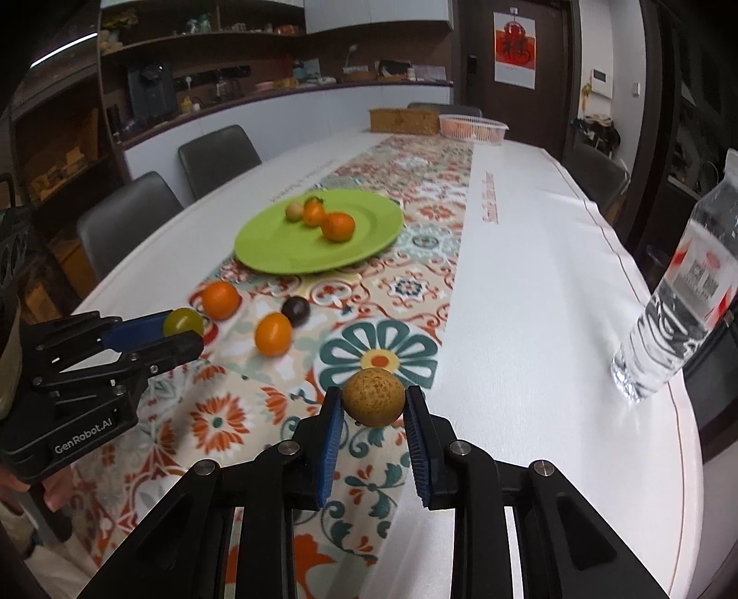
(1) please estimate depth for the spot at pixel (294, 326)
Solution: 0.242m.
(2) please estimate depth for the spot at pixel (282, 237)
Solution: 0.349m.
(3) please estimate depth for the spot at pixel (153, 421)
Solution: 0.175m.
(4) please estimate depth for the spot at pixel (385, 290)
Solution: 0.270m.
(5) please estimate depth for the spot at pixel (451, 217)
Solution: 0.373m.
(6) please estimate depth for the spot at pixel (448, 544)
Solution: 0.120m.
